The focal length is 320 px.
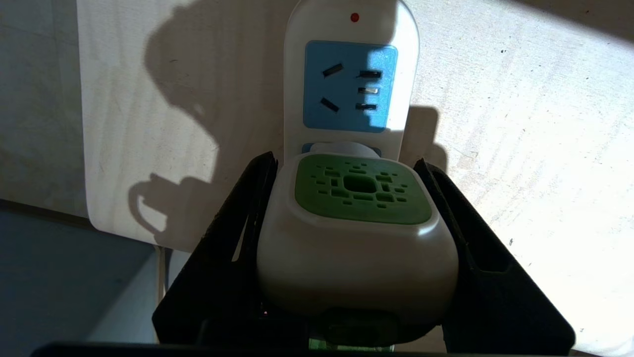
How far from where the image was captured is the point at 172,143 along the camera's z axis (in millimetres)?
187

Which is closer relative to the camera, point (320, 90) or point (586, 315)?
point (320, 90)

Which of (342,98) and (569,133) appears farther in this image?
(569,133)

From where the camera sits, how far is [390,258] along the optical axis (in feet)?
0.242

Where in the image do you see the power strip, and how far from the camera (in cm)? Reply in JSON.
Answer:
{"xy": [349, 74], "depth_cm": 12.2}

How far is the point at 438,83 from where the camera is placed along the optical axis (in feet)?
0.527

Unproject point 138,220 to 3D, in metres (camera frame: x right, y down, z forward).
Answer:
(-0.121, 0.027, 0.215)

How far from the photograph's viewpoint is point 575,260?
7.69 inches

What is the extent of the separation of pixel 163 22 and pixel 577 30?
0.195 metres

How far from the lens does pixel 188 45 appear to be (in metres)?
0.162

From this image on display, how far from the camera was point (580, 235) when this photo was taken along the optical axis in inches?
7.41

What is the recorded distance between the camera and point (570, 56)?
150mm

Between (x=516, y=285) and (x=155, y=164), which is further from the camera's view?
(x=155, y=164)

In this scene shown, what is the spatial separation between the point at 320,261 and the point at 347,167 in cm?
3.3

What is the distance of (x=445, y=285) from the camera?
76 mm

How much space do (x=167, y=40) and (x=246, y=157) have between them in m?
0.072

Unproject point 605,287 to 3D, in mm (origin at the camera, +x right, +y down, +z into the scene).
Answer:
(180, 67, 201)

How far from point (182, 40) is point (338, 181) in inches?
4.92
